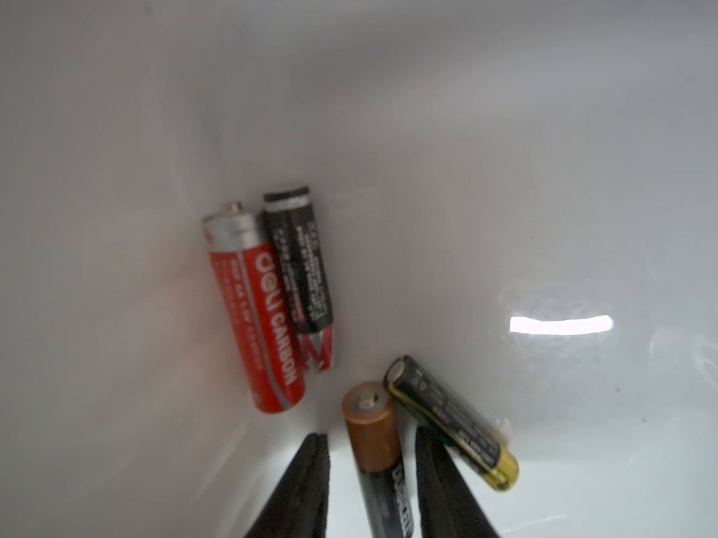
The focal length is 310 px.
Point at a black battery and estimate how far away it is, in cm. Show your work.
Pixel: (303, 271)
Edge pixels: (284, 191), (319, 367)
Span in the image = √((319 - 284)² + (367 - 191)²) = 179 px
Actual span ≈ 4.1 cm
Depth = focal length × actual span / span in the image = 310 × 4.1 / 179 = 7.1 cm
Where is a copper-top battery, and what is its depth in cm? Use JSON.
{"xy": [372, 430], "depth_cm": 7.8}
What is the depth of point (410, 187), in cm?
6.7
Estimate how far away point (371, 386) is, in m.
0.086
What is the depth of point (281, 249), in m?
0.070
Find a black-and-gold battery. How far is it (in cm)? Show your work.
Pixel: (454, 425)
Edge pixels: (391, 364), (517, 479)
Span in the image = √((517 - 391)² + (479 - 364)²) = 171 px
Actual span ≈ 4.8 cm
Depth = focal length × actual span / span in the image = 310 × 4.8 / 171 = 8.7 cm
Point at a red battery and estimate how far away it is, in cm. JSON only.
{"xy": [254, 310], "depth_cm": 7.2}
